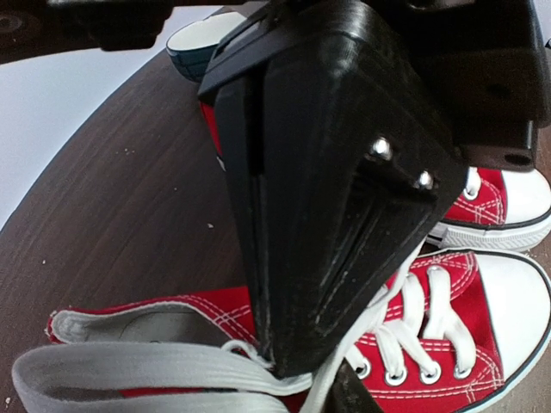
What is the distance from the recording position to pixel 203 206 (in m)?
0.215

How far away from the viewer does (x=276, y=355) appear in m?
0.069

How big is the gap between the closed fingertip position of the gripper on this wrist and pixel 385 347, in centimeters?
3.8

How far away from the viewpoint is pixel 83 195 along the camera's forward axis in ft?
0.811

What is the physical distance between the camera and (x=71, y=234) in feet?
0.728

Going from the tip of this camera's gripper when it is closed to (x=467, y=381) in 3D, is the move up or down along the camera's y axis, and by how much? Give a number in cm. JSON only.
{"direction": "down", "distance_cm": 1.7}

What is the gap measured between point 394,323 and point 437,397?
38 mm

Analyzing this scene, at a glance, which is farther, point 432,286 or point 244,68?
point 432,286

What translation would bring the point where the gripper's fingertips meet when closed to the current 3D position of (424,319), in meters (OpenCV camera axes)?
(0.060, -0.008, 0.016)

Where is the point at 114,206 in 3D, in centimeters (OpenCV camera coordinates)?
(-15.2, -0.8, 23.0)

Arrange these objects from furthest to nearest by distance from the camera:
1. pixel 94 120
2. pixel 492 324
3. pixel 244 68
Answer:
1. pixel 94 120
2. pixel 492 324
3. pixel 244 68

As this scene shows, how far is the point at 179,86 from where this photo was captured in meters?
0.328

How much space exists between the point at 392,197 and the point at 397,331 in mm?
57

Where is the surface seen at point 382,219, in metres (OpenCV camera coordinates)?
(0.029, 0.001, 0.080)

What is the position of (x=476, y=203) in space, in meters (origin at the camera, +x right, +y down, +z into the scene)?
(0.107, -0.007, 0.136)

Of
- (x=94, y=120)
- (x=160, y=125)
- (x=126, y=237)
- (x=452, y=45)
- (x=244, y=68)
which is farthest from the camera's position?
(x=94, y=120)

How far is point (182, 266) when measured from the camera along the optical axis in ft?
0.622

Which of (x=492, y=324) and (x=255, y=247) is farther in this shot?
(x=492, y=324)

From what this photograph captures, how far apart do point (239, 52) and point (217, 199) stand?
156 millimetres

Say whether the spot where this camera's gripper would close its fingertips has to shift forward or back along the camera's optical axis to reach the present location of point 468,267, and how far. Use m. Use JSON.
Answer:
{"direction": "forward", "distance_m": 0.022}

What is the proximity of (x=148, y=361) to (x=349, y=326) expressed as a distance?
0.054 m

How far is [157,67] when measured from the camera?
0.379 meters

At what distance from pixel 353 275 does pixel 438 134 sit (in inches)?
1.72

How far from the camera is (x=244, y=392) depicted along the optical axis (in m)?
0.062

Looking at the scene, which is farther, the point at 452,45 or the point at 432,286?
the point at 432,286

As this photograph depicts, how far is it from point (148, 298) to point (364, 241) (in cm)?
16.0

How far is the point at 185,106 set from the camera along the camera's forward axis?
0.975ft
